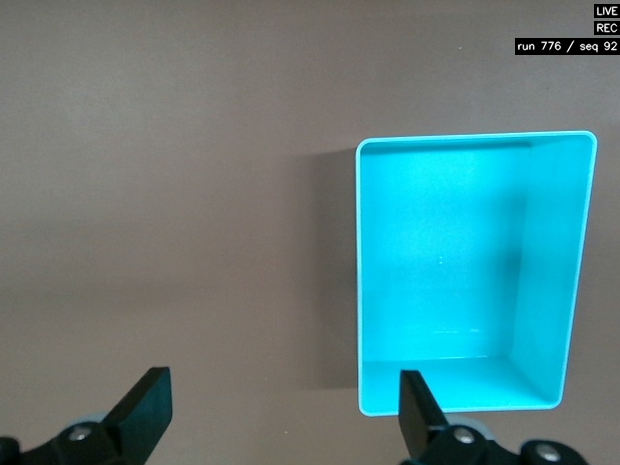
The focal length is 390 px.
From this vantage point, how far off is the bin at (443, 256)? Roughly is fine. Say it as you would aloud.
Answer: fifty-one centimetres
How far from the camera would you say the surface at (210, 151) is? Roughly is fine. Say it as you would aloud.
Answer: forty-nine centimetres
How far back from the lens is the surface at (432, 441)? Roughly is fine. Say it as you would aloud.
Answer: eleven centimetres
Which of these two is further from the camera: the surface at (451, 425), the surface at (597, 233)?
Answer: the surface at (597, 233)
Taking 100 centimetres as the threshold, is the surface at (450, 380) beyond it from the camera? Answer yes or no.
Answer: no
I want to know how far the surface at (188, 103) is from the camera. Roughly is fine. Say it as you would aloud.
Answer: forty-eight centimetres
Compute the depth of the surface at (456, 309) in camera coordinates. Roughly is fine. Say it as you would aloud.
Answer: fifty-three centimetres
